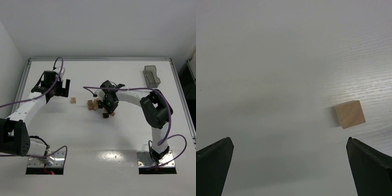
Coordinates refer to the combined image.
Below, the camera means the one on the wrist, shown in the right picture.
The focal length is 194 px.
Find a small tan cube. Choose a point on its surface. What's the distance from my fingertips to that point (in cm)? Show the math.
Where the fingertips would meet: pixel (288, 142), depth ≈ 14.9 cm
Small tan cube: pixel (350, 114), depth ≈ 24.4 cm
Ahead = object depth - fingertip depth = 24.4 - 14.9 = 9.5 cm
Right of the fingertips ≈ 7.4 cm
Down from the fingertips ≈ -2.4 cm
Straight-line distance = √(ahead² + right² + down²) = √(9.5² + 7.4² + (-2.4)²) = 12.3 cm
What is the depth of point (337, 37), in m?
0.264
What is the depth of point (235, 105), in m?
0.283
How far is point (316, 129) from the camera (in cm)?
27.7
